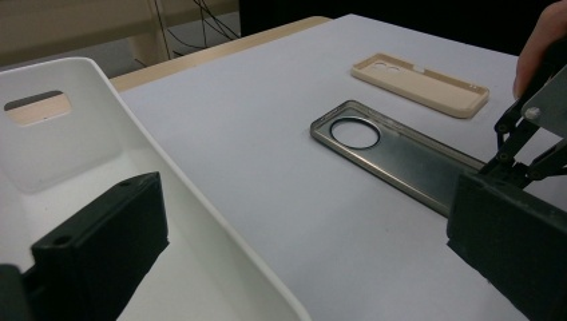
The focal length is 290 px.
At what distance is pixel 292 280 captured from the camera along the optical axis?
196mm

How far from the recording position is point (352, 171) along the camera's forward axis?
0.276 m

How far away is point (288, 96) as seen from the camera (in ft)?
1.235

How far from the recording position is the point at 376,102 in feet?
1.211

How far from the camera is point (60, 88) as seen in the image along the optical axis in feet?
0.762

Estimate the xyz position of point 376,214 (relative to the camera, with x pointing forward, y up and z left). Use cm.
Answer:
(23.9, -4.4, -7.7)

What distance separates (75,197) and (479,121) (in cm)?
42.5

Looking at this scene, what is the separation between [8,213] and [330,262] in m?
0.256

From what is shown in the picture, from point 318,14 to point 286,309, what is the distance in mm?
1436

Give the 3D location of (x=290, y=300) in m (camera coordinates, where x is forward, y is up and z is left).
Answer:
(0.093, -0.045, -0.002)

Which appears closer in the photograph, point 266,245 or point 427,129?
point 266,245

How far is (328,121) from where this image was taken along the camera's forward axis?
0.332 metres

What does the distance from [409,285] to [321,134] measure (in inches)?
6.46

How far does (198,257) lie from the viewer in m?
0.200

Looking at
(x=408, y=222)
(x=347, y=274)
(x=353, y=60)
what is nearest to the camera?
(x=347, y=274)

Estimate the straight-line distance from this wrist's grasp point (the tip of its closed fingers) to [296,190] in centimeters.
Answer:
14.4

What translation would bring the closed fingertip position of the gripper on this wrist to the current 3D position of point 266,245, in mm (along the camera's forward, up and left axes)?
(102, -55, 22)

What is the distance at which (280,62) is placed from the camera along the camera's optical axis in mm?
455

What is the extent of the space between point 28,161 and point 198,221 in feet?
0.647

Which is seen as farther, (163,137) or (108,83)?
(163,137)

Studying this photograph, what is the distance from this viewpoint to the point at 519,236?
0.208ft

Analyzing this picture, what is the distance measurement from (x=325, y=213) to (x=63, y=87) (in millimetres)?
236

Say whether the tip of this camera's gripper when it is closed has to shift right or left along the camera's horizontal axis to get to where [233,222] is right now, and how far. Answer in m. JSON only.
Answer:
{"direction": "left", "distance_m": 0.049}

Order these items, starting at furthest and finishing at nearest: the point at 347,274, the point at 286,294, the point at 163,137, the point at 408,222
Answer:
the point at 163,137 → the point at 408,222 → the point at 347,274 → the point at 286,294

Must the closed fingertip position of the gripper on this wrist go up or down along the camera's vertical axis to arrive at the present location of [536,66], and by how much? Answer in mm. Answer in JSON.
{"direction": "up", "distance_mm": 67}

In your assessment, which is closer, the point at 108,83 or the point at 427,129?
the point at 108,83

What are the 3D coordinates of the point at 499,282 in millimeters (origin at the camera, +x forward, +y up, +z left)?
(70, -30, -52)
